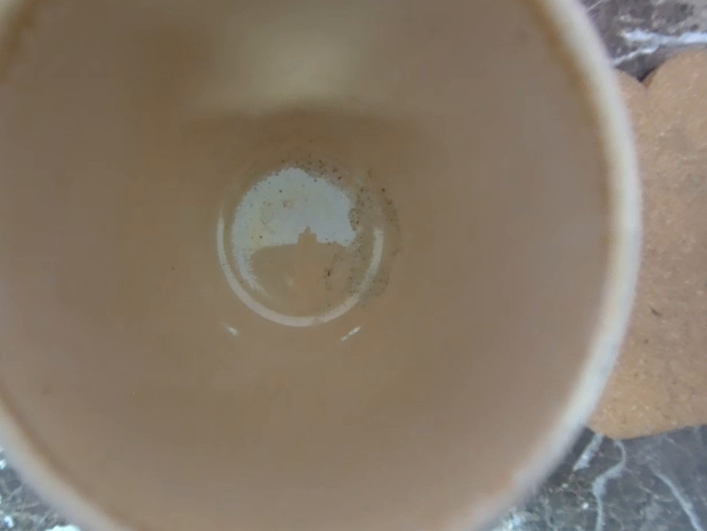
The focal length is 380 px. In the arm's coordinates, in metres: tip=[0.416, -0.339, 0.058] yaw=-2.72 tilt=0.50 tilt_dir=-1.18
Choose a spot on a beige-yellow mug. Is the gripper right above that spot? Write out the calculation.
Beige-yellow mug: pixel (273, 202)
Going straight down, the gripper lands at: (304, 409)
Error right in the picture ≈ -0.010 m
Error up in the picture ≈ 0.068 m
Picture right, in the arm's axes = (cos(yaw), sin(yaw)) = (cos(-2.72), sin(-2.72)) = (-0.912, -0.409)
Picture up, in the arm's axes = (-sin(yaw), cos(yaw)) = (0.409, -0.912)
Move = error right × picture right + error up × picture up = -0.010 × (-0.912, -0.409) + 0.068 × (0.409, -0.912) = (0.037, -0.058) m
Target = tip + move = (0.416, -0.339) + (0.037, -0.058) = (0.453, -0.397) m
Distance to move = √(0.037² + (-0.058)²) = 0.069 m
Lined up (within 0.02 m)? 0.069 ≥ 0.02, so no
